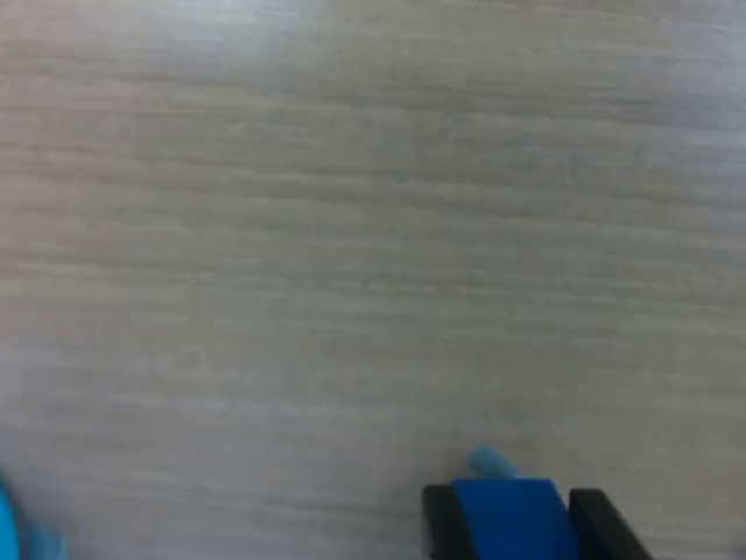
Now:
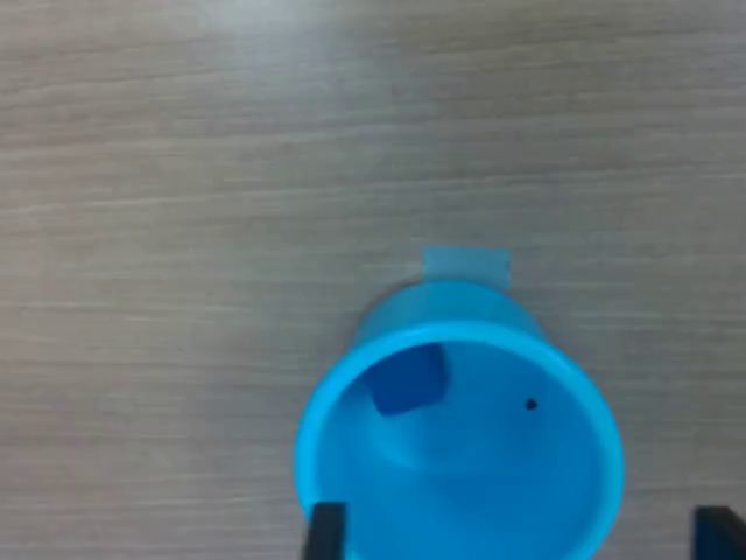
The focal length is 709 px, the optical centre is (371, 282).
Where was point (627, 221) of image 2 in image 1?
[125, 342]
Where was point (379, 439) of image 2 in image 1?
out of view
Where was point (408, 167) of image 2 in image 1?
out of view
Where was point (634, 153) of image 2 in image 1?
[130, 246]
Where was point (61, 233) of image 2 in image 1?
out of view
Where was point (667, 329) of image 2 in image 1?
[188, 504]
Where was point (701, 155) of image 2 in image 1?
[223, 260]
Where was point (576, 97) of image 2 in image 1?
[41, 154]
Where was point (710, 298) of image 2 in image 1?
[246, 464]
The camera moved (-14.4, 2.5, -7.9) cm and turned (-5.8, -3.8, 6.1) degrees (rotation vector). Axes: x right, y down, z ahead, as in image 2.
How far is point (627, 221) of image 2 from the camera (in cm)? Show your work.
Match in image 1: (125, 342)
Lens distortion: small
Without the rotation = (125, 342) rotated by (5.8, 3.8, -6.1) degrees = (181, 292)
Disparity in x = 181 − 627 = -446 px
Pixels from centre = 181 − 371 = -190 px
Depth = (focal length × move right − pixels from centre × move ahead) / disparity = (709 × (-14.4) − (-190) × (-7.9)) / (-446) = (-10209.6 − 1501) / (-446) = -11710.6 / (-446) = 26.3 cm
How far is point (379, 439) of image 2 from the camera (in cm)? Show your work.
Match in image 1: out of view, so can't triangulate
Depth ≈ 29.1 cm
